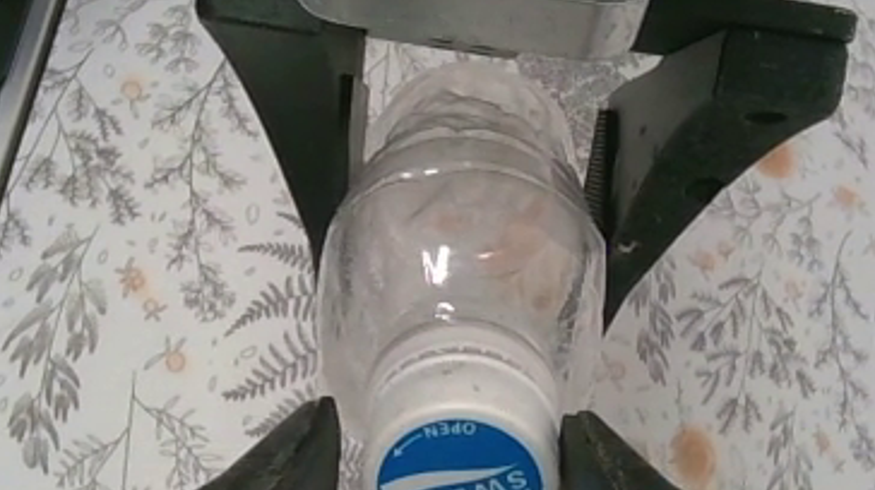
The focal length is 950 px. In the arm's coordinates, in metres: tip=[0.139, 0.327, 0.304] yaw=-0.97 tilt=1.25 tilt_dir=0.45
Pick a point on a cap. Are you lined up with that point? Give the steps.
Cap: pixel (460, 474)
Going straight down, the gripper lands at: (445, 429)
Error right in the picture ≈ -0.001 m
Error up in the picture ≈ -0.009 m
Picture right, in the arm's axes = (cos(yaw), sin(yaw)) = (cos(-0.97), sin(-0.97)) = (0.565, -0.825)
Picture up, in the arm's axes = (-sin(yaw), cos(yaw)) = (0.825, 0.565)
Move = error right × picture right + error up × picture up = -0.001 × (0.565, -0.825) + (-0.009) × (0.825, 0.565) = (-0.008, -0.004) m
Goal = tip + move = (0.139, 0.327) + (-0.008, -0.004) = (0.131, 0.323) m
Distance to move = √((-0.008)² + (-0.004)²) = 0.009 m
Lined up (within 0.02 m)? 0.009 < 0.02, so yes
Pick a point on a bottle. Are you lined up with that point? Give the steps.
Bottle: pixel (460, 277)
Going straight down, the gripper lands at: (445, 429)
Error right in the picture ≈ 0.003 m
Error up in the picture ≈ 0.026 m
Picture right, in the arm's axes = (cos(yaw), sin(yaw)) = (cos(-0.97), sin(-0.97)) = (0.565, -0.825)
Picture up, in the arm's axes = (-sin(yaw), cos(yaw)) = (0.825, 0.565)
Move = error right × picture right + error up × picture up = 0.003 × (0.565, -0.825) + 0.026 × (0.825, 0.565) = (0.023, 0.012) m
Goal = tip + move = (0.139, 0.327) + (0.023, 0.012) = (0.162, 0.339) m
Distance to move = √(0.023² + 0.012²) = 0.026 m
Lined up (within 0.02 m)? 0.026 ≥ 0.02, so no
